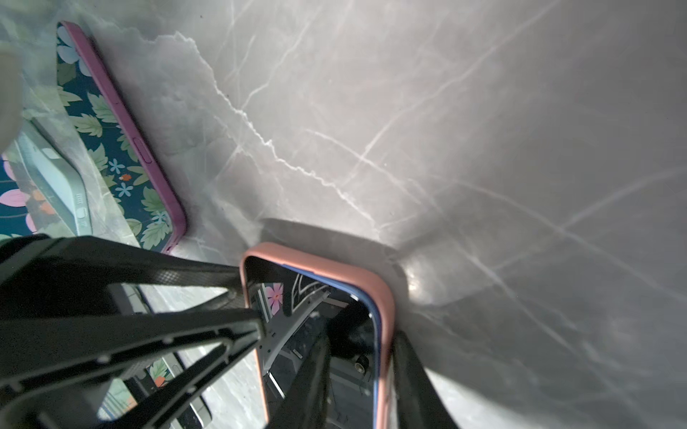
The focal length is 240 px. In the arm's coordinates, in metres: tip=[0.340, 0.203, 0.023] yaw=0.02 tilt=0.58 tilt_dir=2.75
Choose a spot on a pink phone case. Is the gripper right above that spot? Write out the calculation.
Pink phone case: pixel (359, 277)
Where the gripper would land: (356, 344)
Error right in the picture ≈ 0.001 m
Error up in the picture ≈ 0.026 m
Picture right, in the arm's axes = (cos(yaw), sin(yaw)) = (cos(0.02), sin(0.02)) = (1.000, 0.020)
Picture up, in the arm's axes = (-sin(yaw), cos(yaw)) = (-0.020, 1.000)
Move = error right · picture right + error up · picture up = 0.001 · (1.000, 0.020) + 0.026 · (-0.020, 1.000) = (0.000, 0.026) m
New position = tip + move = (0.340, 0.203) + (0.000, 0.026) = (0.340, 0.229) m
Distance to move = √(0.000² + 0.026²) = 0.026 m
Lined up (within 0.02 m)? 0.026 ≥ 0.02, so no
